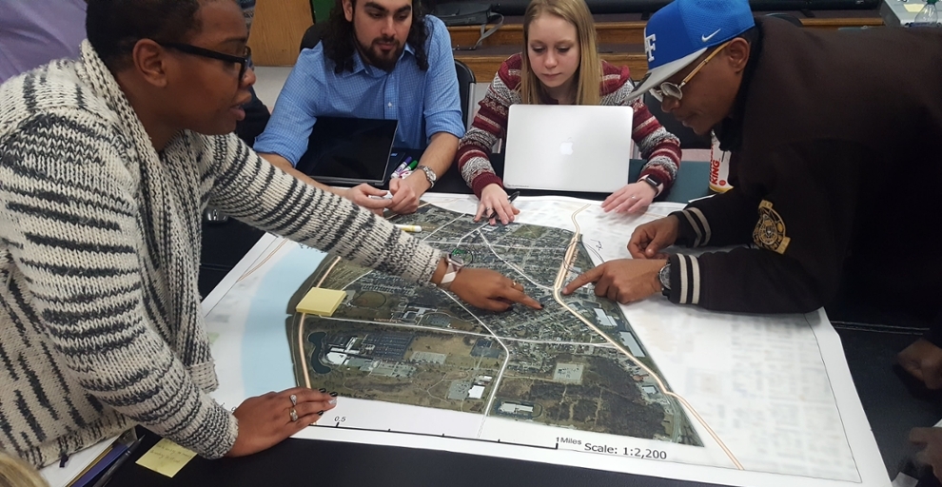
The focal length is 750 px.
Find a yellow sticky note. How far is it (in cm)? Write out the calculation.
Position in the image: (166, 457)
Edges: (137, 460), (195, 455)
Size in the image = sqrt((195 - 137)^2 + (460 - 455)^2) = 58 px
Actual size ≈ 8.4 cm
Depth = focal length * actual size / size in the image = 750 * 8.4 / 58 = 108.6 cm
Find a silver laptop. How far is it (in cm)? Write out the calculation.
Position in the image: (568, 147)
Edges: (506, 149), (633, 146)
Size in the image = sqrt((633 - 506)^2 + (149 - 146)^2) = 127 px
Actual size ≈ 28.7 cm
Depth = focal length * actual size / size in the image = 750 * 28.7 / 127 = 169.5 cm
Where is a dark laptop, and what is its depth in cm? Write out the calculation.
Position in the image: (351, 151)
Edges: (301, 157), (401, 151)
Size in the image = sqrt((401 - 301)^2 + (157 - 151)^2) = 100 px
Actual size ≈ 25.1 cm
Depth = focal length * actual size / size in the image = 750 * 25.1 / 100 = 188.2 cm
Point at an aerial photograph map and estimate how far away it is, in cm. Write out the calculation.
Position in the image: (489, 344)
Edges: (292, 301), (680, 399)
Size in the image = sqrt((680 - 292)^2 + (399 - 301)^2) = 400 px
Actual size ≈ 65.9 cm
Depth = focal length * actual size / size in the image = 750 * 65.9 / 400 = 123.6 cm
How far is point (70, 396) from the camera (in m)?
1.087
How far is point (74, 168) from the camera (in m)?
0.938
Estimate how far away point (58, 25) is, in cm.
189.6
